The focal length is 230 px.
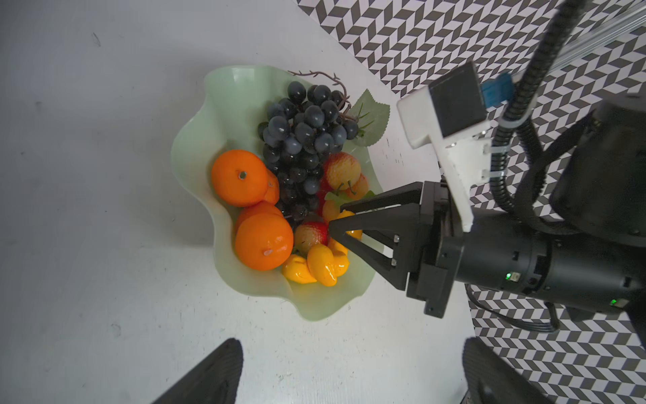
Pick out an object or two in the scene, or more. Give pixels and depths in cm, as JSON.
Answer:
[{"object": "fruit bowl", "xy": [195, 154], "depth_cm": 15.4}]

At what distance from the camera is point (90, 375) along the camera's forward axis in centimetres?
13.3

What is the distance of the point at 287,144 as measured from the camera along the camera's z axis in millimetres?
206

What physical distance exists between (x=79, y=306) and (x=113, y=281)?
0.058 feet

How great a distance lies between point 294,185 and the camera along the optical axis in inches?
9.24

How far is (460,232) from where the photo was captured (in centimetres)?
14.2

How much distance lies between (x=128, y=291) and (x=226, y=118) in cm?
13.7

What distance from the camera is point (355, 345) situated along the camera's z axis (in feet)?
0.977

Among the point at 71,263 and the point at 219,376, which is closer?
the point at 219,376

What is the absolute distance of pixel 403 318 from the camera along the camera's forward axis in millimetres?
392

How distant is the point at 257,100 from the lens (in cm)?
20.8

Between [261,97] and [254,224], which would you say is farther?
[261,97]

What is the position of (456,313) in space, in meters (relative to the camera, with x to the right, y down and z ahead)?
(0.286, 0.230, 0.561)

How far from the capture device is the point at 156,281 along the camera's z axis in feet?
0.535

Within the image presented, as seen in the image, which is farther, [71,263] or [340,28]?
[340,28]

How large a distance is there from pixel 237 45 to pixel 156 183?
18.0 centimetres

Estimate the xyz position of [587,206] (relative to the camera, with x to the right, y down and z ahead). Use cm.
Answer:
(13.6, -0.5, 12.4)

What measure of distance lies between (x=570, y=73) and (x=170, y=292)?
90.3cm
